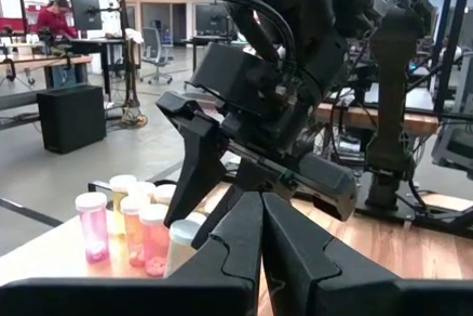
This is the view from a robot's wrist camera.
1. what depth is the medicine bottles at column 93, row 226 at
roughly 32.2 cm
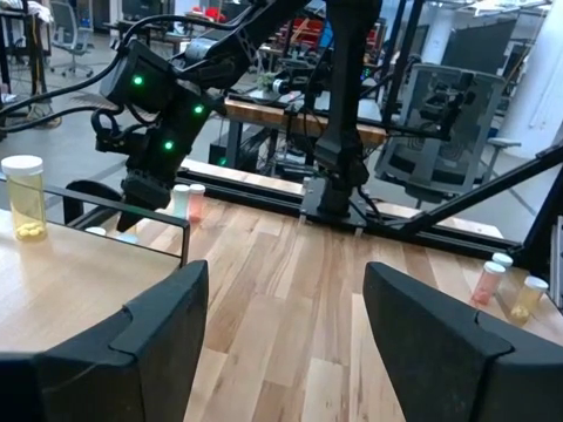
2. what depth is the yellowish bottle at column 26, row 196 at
roughly 28.1 cm
